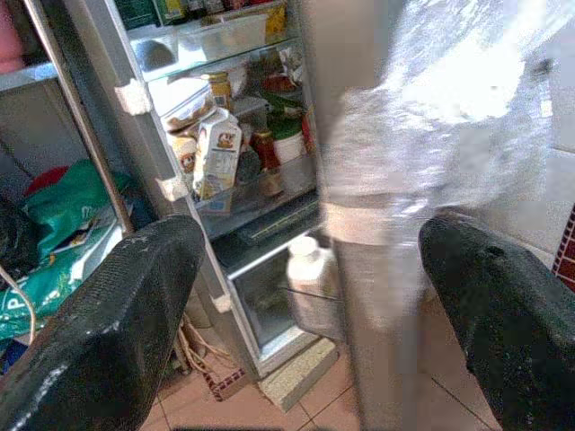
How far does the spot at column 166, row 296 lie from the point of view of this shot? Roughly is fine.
8 centimetres
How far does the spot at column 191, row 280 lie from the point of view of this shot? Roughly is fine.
10 centimetres
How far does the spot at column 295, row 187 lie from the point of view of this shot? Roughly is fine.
88 centimetres
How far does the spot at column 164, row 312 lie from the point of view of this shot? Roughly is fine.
8 centimetres
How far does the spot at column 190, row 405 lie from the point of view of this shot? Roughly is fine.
93 centimetres
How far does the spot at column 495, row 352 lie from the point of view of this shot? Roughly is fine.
7 centimetres
